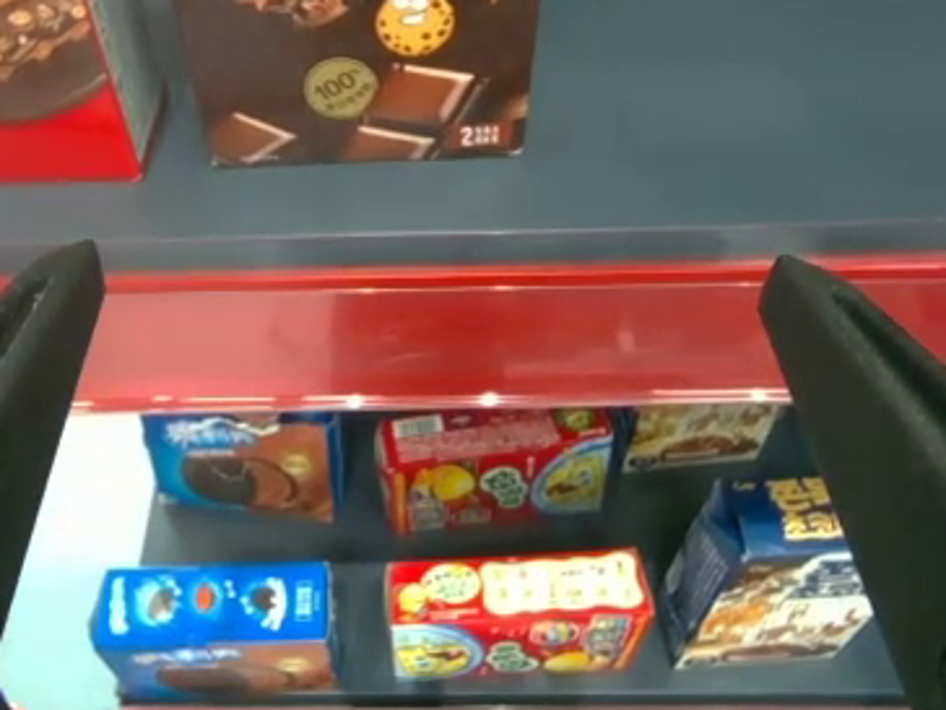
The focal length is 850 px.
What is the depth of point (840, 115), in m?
0.236
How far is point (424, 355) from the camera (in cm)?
21.3
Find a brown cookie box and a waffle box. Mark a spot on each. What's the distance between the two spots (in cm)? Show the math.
Brown cookie box: at (255, 48), depth ≈ 20.5 cm
Waffle box: at (487, 615), depth ≈ 44.7 cm
Gap across the image ≈ 23.6 cm
Depth gap = 44.7 - 20.5 = 24.2 cm
Straight-line distance = sqrt(gap across the image^2 + depth gap^2) = sqrt(23.6^2 + 24.2^2) = 33.8 cm
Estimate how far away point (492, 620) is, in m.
0.447
